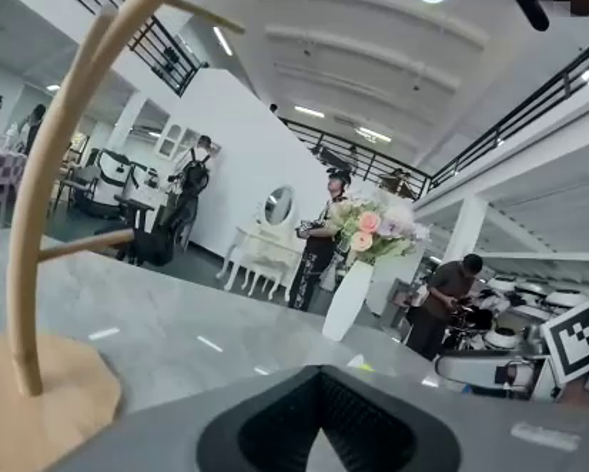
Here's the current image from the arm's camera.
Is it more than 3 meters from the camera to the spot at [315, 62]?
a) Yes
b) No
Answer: a
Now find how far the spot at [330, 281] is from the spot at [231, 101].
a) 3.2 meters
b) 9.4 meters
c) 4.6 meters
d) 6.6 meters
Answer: c
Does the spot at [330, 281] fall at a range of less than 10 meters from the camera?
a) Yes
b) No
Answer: a
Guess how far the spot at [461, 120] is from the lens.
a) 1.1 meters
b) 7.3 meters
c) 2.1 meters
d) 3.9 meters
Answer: d
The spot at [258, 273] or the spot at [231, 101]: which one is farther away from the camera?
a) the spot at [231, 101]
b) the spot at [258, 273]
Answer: a
